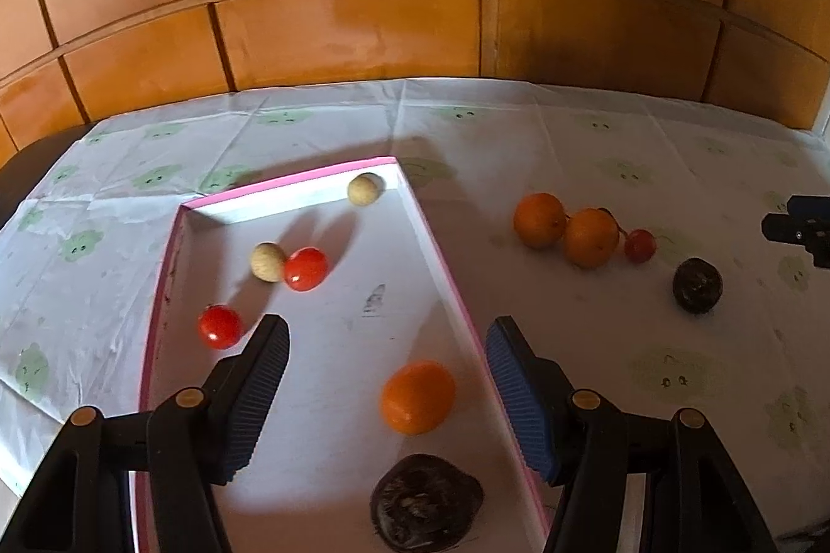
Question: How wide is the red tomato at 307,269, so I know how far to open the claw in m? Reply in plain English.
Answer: I'd put it at 0.028 metres.

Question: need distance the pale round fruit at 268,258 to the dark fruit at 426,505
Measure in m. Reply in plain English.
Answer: approx 0.177 metres

